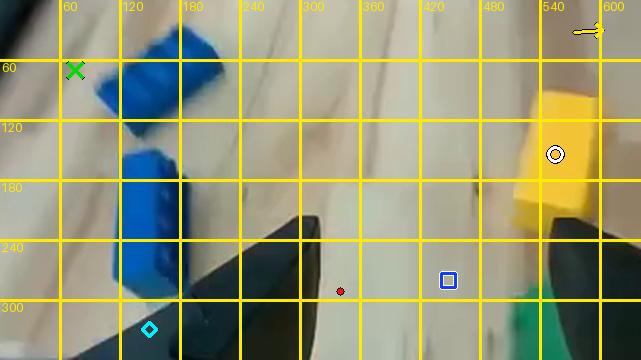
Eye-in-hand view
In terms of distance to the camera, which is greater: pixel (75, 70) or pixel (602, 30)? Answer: My answer is pixel (75, 70).
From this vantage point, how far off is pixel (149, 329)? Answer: 6.9 centimeters from the camera.
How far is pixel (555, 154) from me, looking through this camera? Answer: I'd say 25.6 centimeters.
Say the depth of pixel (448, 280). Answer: It's roughly 27.2 centimeters from the lens.
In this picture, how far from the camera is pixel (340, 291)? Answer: Pixel (340, 291) sits about 28.1 centimeters away.
